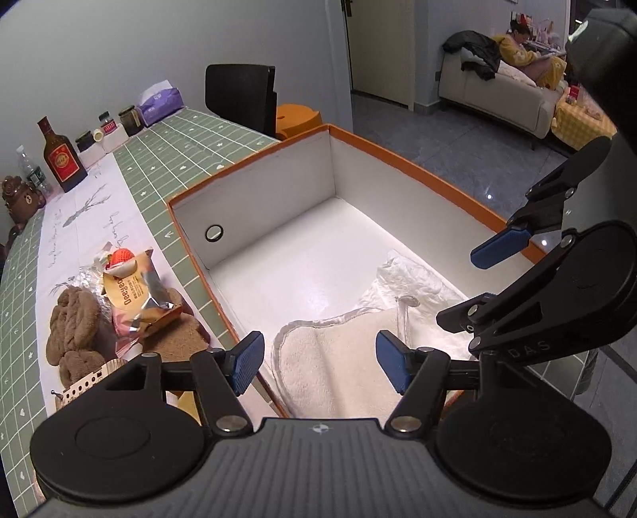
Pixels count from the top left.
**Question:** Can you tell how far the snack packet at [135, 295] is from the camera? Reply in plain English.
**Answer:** From where the picture was taken, the snack packet at [135, 295] is about 0.261 metres away.

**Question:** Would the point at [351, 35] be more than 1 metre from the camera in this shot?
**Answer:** Yes.

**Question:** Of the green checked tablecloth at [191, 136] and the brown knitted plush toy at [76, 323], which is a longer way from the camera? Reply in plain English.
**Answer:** In terms of distance to the camera, between the green checked tablecloth at [191, 136] and the brown knitted plush toy at [76, 323] the larger belongs to the green checked tablecloth.

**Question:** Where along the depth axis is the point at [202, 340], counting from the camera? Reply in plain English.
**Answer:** Seen from the camera, the point at [202, 340] lies at a depth of 0.262 metres.

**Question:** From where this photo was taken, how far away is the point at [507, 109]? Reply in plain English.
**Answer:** The distance from the camera to the point at [507, 109] is 1.705 metres.

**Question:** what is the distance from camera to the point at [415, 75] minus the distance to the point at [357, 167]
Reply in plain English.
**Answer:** With the point at [357, 167] set to zero depth, the point at [415, 75] sits at 1.633 metres.

